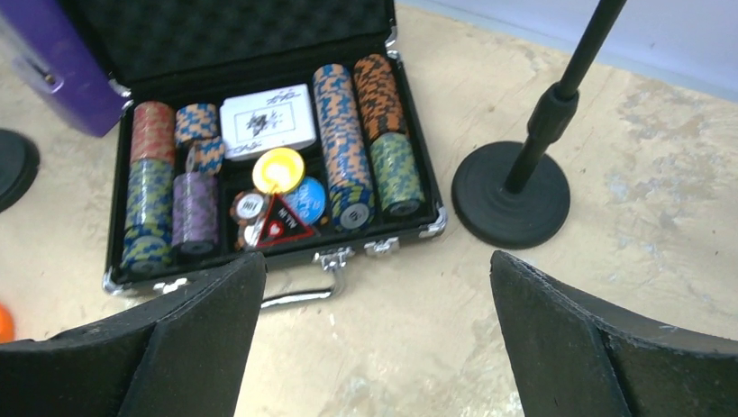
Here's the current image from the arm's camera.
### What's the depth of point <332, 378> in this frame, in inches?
Approximately 12.7 in.

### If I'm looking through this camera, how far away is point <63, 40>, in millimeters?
Approximately 377 mm.

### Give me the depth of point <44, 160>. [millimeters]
Approximately 438 mm.

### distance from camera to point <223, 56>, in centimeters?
Approximately 41.4 cm.

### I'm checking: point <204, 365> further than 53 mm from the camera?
Yep.

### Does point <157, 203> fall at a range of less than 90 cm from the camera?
Yep.

